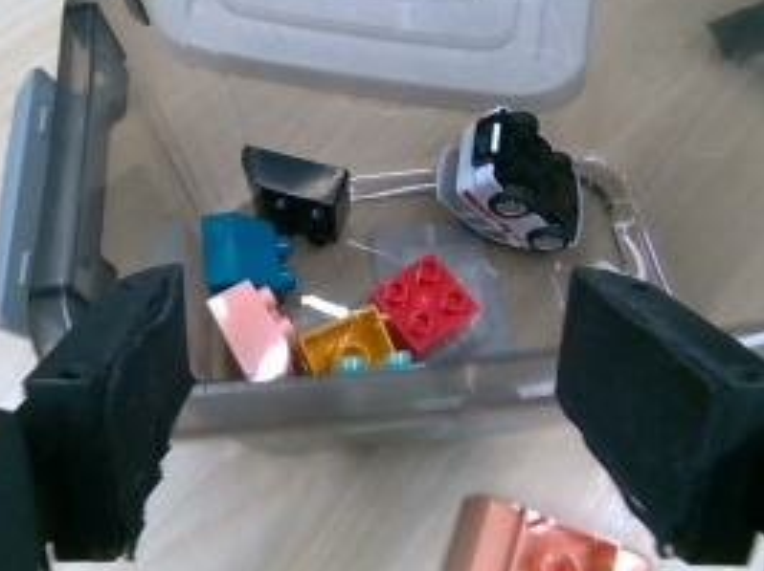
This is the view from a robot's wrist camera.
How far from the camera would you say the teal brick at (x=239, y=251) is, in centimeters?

25.3

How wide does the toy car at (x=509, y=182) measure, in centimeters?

6.3

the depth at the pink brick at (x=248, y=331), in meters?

0.236

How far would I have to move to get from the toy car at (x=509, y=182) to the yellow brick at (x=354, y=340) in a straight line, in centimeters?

8.5

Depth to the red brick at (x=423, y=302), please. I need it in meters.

0.249

